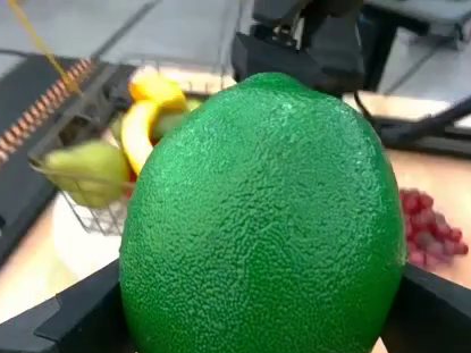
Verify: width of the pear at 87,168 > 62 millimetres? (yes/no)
Yes.

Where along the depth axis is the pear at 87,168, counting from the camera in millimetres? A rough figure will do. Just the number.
401

